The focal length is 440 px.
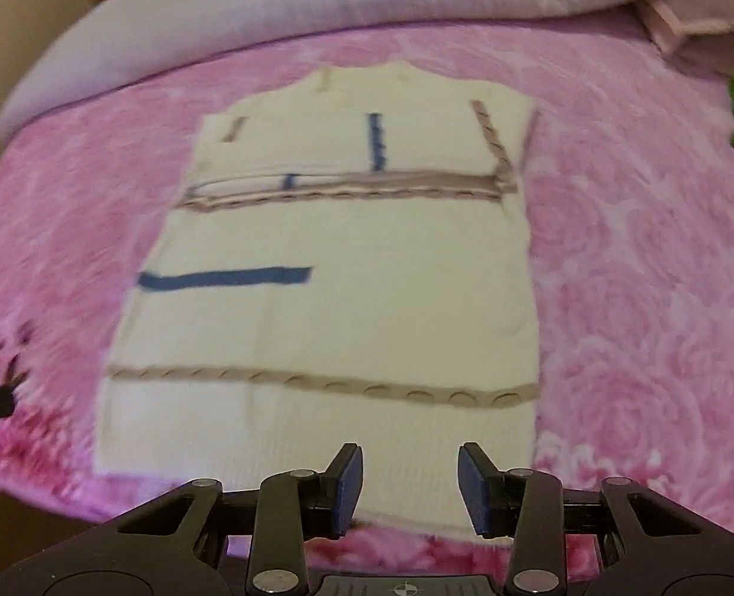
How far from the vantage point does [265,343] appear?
16.45 inches

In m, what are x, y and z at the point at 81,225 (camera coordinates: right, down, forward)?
(-0.469, -0.131, 0.614)

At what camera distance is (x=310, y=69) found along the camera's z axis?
2.252ft

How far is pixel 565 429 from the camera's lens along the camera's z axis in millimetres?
334

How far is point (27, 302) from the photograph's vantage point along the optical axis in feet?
1.81

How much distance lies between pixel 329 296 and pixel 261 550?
0.37 metres

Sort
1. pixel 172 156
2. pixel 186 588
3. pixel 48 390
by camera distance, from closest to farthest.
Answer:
pixel 186 588, pixel 48 390, pixel 172 156

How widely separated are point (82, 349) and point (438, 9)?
0.77 m

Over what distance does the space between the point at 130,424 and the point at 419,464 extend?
0.982ft

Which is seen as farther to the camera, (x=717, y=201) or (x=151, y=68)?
(x=151, y=68)

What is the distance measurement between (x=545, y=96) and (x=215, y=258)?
0.50 m

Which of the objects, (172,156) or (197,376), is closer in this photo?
(197,376)

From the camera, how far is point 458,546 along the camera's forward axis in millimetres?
309

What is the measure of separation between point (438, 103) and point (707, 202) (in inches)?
14.86

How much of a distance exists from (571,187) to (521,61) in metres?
0.29

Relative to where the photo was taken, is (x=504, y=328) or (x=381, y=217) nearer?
(x=504, y=328)

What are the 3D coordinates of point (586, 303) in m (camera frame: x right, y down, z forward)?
(0.211, 0.002, 0.392)

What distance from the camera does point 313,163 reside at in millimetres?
531

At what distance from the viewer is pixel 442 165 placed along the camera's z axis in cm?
48.2

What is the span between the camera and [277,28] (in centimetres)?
73.0

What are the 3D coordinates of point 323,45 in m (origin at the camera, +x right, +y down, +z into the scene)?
(-0.088, -0.465, 0.720)

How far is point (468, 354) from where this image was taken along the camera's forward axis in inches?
14.84

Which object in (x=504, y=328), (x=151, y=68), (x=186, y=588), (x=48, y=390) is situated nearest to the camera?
(x=186, y=588)
